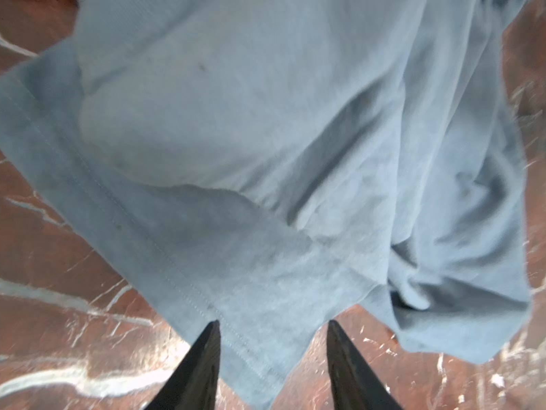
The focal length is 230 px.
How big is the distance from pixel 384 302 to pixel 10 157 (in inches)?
8.77

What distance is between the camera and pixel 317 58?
103mm

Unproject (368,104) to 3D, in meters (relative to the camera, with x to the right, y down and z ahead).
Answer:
(0.046, -0.046, 0.111)

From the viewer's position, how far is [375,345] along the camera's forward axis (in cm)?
19.1

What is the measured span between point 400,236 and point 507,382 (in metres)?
0.310

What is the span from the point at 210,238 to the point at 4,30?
0.408 feet

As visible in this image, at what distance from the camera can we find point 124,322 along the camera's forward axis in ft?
0.393

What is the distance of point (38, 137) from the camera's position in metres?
0.104

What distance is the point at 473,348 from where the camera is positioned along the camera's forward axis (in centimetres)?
18.0

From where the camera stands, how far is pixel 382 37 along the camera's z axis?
101 millimetres

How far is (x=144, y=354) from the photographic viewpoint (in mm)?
124

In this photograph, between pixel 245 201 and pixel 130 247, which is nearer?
pixel 130 247

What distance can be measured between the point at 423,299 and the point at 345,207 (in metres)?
0.104

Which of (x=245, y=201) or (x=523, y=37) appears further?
(x=523, y=37)

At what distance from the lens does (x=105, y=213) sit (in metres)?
0.115

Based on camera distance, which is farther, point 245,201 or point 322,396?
point 322,396

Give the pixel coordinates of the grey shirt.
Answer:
[266,142]

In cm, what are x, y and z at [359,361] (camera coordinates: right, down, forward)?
(2.7, 4.5, 7.0)
